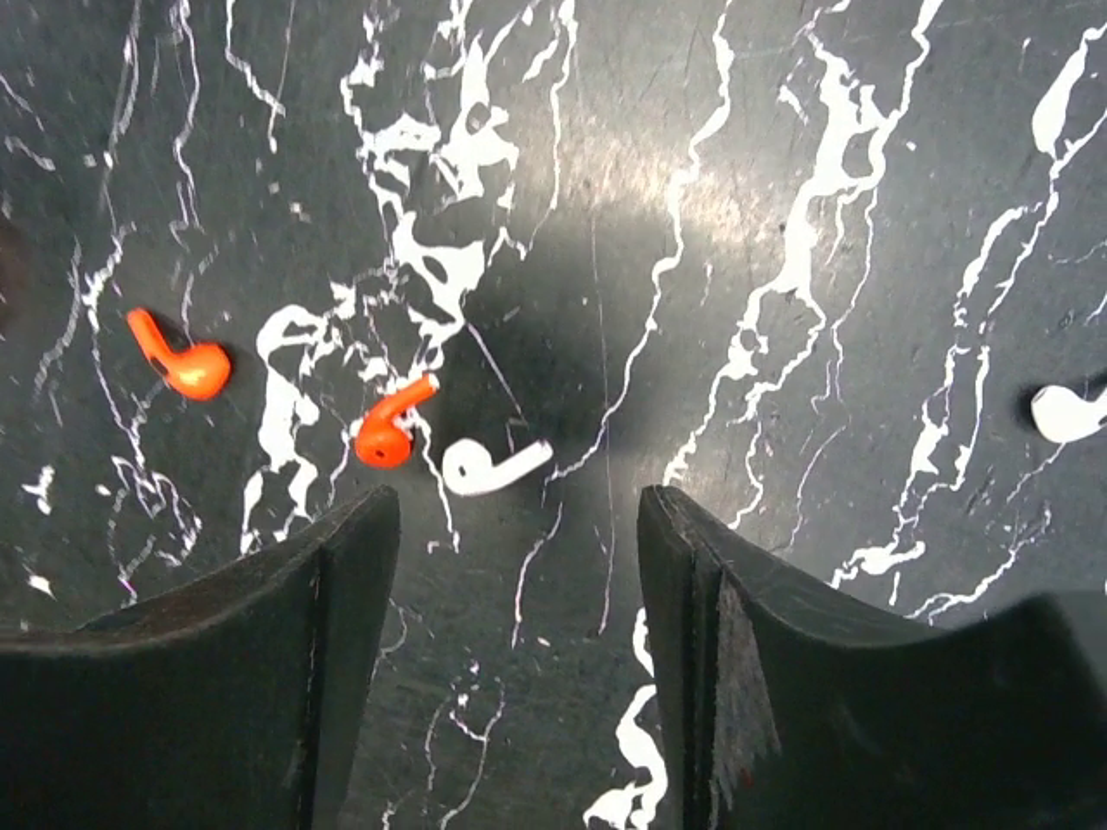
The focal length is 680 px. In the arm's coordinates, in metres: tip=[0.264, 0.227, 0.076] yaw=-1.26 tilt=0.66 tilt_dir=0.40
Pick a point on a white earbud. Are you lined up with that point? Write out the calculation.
White earbud: at (469, 469)
Where the gripper would land if it went straight down: (535, 432)
Gap right in the picture ≈ -0.019 m
Gap up in the picture ≈ -0.010 m
Picture right, in the arm's axes = (cos(yaw), sin(yaw)) = (cos(-1.26), sin(-1.26)) = (0.306, -0.952)
Picture up, in the arm's axes = (-sin(yaw), cos(yaw)) = (0.952, 0.306)
Move = gap right × picture right + gap up × picture up = -0.019 × (0.306, -0.952) + (-0.010) × (0.952, 0.306) = (-0.015, 0.015) m
New position = tip + move = (0.264, 0.227) + (-0.015, 0.015) = (0.249, 0.242) m
Distance to move = √((-0.015)² + 0.015²) = 0.021 m
Lined up (within 0.02 m)? 0.021 ≥ 0.02, so no
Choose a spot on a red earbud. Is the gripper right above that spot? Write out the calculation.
Red earbud: at (179, 367)
Where the gripper would land if it went straight down: (535, 432)
Gap right in the picture ≈ -0.102 m
Gap up in the picture ≈ 0.020 m
Picture right, in the arm's axes = (cos(yaw), sin(yaw)) = (cos(-1.26), sin(-1.26)) = (0.306, -0.952)
Picture up, in the arm's axes = (-sin(yaw), cos(yaw)) = (0.952, 0.306)
Move = gap right × picture right + gap up × picture up = -0.102 × (0.306, -0.952) + 0.020 × (0.952, 0.306) = (-0.012, 0.103) m
New position = tip + move = (0.264, 0.227) + (-0.012, 0.103) = (0.252, 0.330) m
Distance to move = √((-0.012)² + 0.103²) = 0.104 m
Lined up (within 0.02 m)? 0.104 ≥ 0.02, so no
